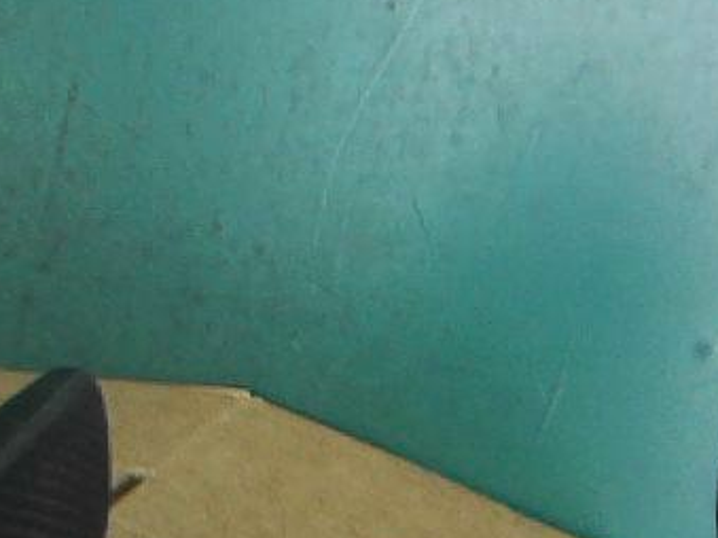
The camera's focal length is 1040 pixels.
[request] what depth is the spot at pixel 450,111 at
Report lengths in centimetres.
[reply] 26.1 centimetres.
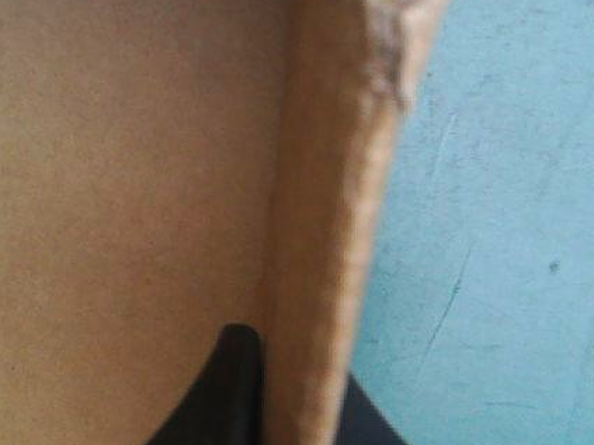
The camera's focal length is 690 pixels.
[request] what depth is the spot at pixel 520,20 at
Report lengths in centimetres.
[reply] 27.8 centimetres.
